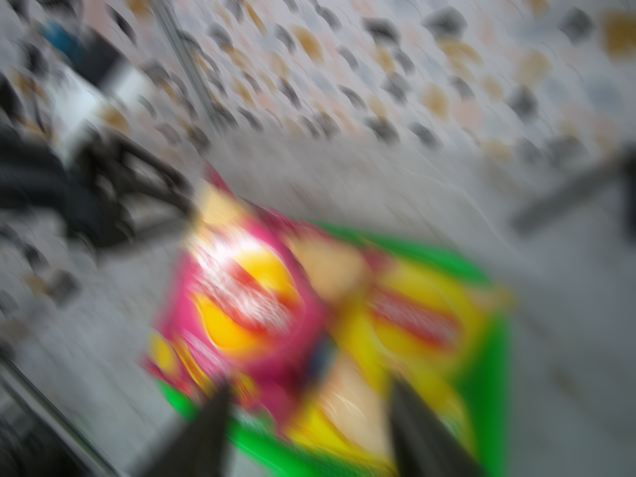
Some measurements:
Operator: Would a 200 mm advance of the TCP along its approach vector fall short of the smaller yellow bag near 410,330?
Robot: No.
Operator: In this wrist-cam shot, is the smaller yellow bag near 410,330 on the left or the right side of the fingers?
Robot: Right.
